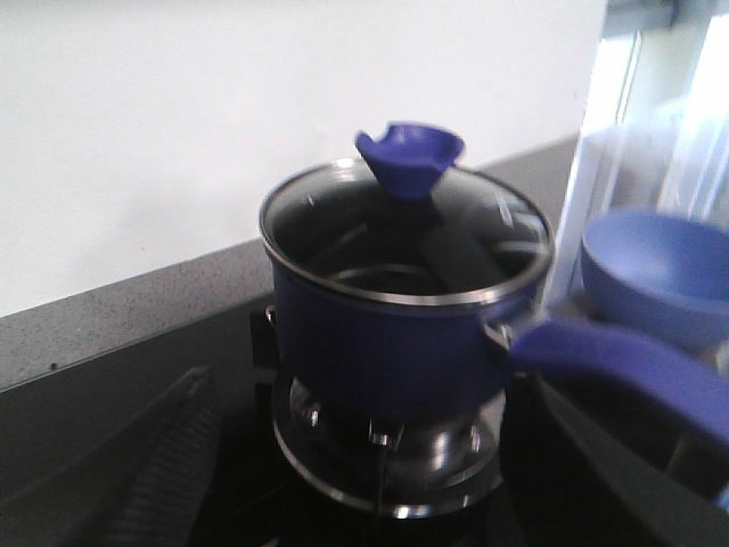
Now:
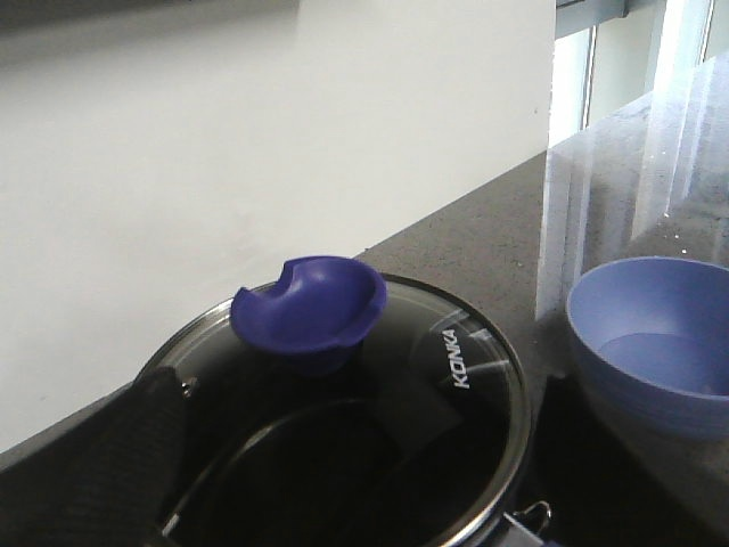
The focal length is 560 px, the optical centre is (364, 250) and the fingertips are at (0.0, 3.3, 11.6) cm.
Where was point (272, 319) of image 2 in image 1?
[384, 149]
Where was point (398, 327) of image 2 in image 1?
[461, 192]
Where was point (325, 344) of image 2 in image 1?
[423, 161]
